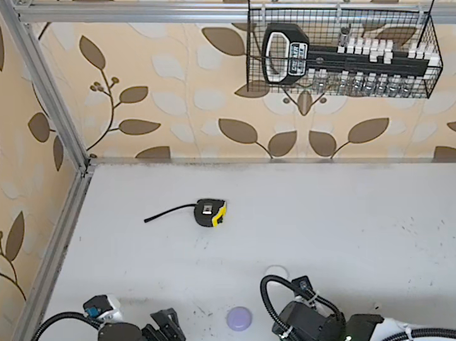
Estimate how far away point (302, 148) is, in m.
1.237
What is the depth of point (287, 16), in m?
0.929
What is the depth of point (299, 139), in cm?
121.5
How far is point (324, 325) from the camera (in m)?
0.667
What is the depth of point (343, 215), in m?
1.106
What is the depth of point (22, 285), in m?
0.999
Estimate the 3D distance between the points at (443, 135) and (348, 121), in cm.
24.9
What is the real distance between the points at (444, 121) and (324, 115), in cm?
30.2
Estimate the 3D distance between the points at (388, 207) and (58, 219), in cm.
82.4
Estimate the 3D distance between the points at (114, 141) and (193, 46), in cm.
36.1
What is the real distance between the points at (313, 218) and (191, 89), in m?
0.418
